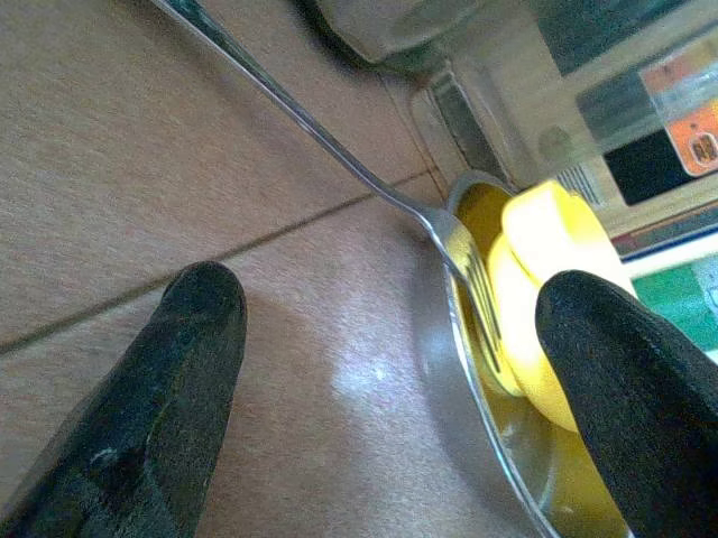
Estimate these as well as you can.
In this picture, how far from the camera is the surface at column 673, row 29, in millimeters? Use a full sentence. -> From the lens, the surface at column 673, row 29 is about 219 millimeters away.
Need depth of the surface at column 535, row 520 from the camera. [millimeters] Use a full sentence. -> The depth of the surface at column 535, row 520 is 122 millimeters.
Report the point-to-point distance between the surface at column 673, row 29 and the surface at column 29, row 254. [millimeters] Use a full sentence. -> As the crow flies, the surface at column 673, row 29 to the surface at column 29, row 254 is 280 millimeters.
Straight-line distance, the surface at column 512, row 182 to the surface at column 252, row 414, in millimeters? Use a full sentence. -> The 3D distance between the surface at column 512, row 182 and the surface at column 252, row 414 comes to 192 millimeters.
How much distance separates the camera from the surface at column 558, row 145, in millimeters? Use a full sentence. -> The surface at column 558, row 145 lies at roughly 266 millimeters from the camera.
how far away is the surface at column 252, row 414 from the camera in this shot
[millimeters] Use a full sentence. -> Judging by eye, the surface at column 252, row 414 is 109 millimeters from the camera.
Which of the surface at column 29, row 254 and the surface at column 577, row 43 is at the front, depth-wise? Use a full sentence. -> Of the two, the surface at column 29, row 254 and the surface at column 577, row 43, the one nearest the camera is the surface at column 29, row 254.
